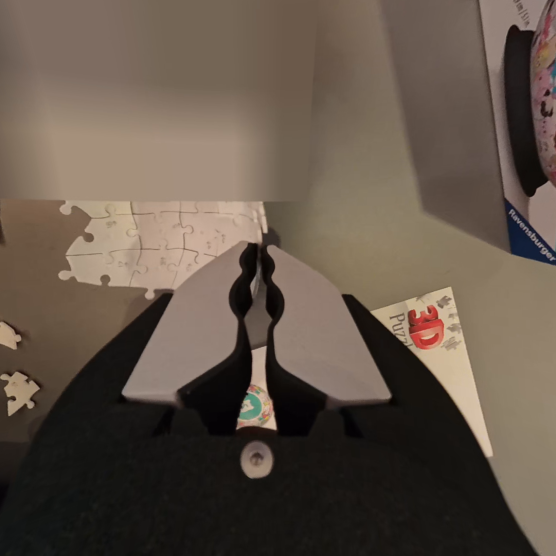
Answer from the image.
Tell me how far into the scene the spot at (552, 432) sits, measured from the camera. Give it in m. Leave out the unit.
0.224
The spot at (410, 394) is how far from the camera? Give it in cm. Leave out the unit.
6.7
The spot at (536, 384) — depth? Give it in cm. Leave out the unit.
21.3
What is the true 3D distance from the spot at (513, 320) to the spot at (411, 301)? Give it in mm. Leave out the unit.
70
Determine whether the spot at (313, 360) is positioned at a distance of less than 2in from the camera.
no
